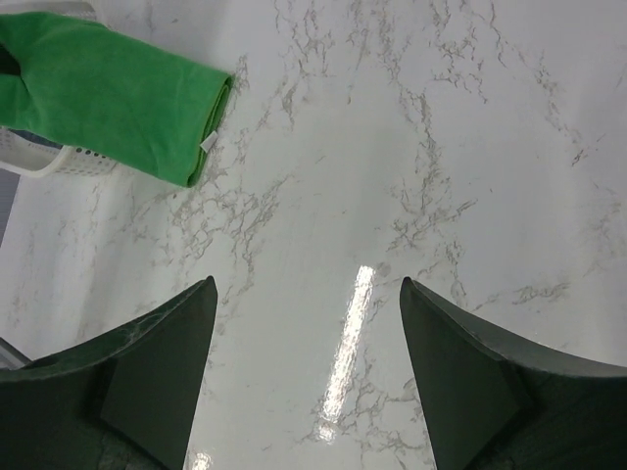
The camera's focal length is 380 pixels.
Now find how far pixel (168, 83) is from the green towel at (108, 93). That's roughly 7.0 cm.
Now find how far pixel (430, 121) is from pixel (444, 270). That's roughly 13.4 cm.
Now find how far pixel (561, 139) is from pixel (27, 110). That's roughly 54.9 cm.
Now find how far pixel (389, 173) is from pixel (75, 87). That's roughly 36.8 cm.
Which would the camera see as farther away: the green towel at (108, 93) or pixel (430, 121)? I'd go with the green towel at (108, 93).
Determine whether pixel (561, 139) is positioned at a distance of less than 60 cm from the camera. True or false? true
